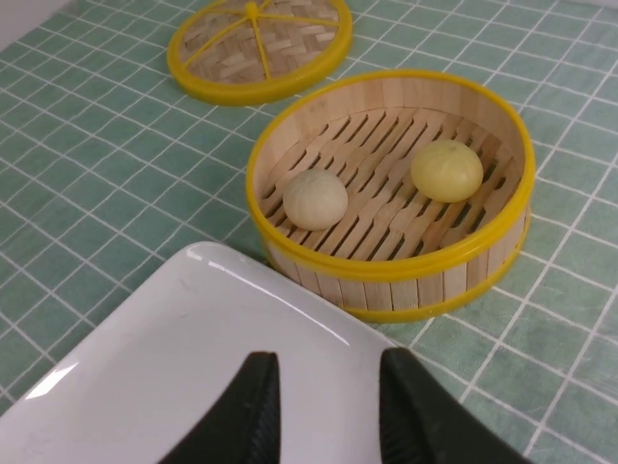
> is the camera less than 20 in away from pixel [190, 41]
No.
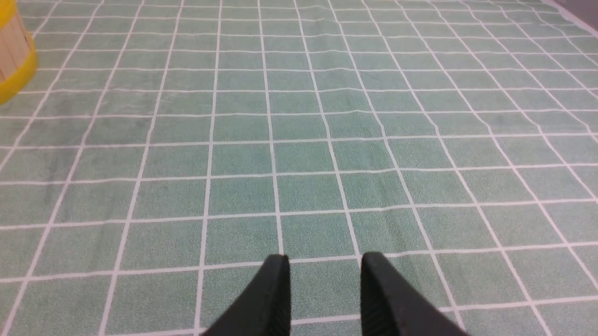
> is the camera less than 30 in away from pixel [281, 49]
Yes.
